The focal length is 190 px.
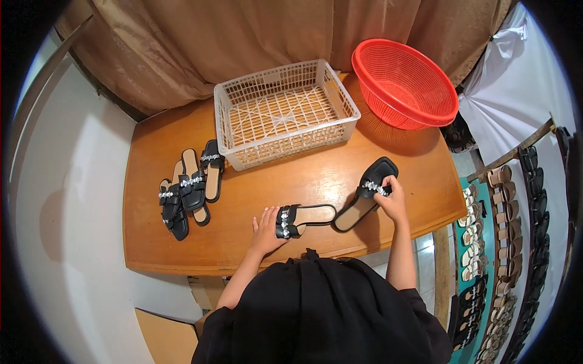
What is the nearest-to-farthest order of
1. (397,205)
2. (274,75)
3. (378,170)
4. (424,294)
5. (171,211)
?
(397,205) < (378,170) < (171,211) < (274,75) < (424,294)

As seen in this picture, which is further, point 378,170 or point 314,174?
point 314,174

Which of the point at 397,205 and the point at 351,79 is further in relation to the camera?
the point at 351,79

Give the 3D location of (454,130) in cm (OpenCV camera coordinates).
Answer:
(148.5, -46.2, 123.7)

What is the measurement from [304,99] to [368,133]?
11.27 inches

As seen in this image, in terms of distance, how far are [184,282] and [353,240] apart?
1.181m

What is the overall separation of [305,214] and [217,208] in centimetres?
29.7

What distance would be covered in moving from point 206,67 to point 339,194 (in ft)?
2.191

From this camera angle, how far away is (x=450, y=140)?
1.304m

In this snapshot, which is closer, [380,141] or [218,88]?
[218,88]

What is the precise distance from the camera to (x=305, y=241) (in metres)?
0.560

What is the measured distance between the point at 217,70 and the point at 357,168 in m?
0.634

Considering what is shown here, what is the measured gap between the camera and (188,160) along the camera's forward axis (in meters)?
0.606

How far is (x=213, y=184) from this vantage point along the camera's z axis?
59.6cm

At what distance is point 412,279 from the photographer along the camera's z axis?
0.325 m

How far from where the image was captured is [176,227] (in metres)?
0.559

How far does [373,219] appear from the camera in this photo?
54.6cm

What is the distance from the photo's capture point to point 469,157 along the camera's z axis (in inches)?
52.06

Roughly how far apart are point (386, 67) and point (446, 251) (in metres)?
1.296

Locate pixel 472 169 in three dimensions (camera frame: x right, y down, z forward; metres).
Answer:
(1.980, -0.121, 1.385)

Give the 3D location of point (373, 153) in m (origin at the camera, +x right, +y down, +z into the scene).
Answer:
(0.285, -0.096, 0.641)

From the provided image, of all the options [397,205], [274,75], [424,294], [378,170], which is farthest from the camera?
[424,294]

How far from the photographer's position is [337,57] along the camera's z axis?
68.6 cm
